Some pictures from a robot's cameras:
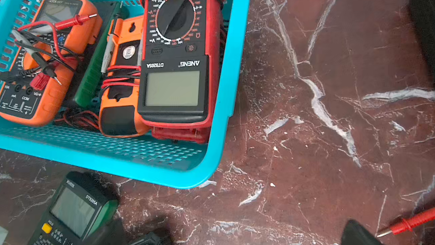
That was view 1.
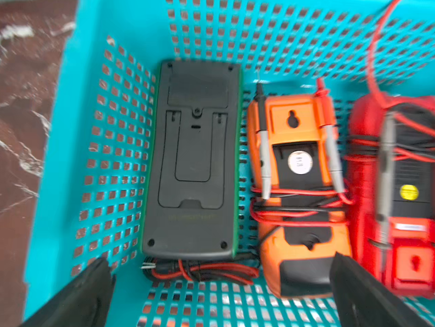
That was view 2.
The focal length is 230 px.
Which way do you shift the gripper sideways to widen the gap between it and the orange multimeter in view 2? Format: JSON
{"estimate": "left"}
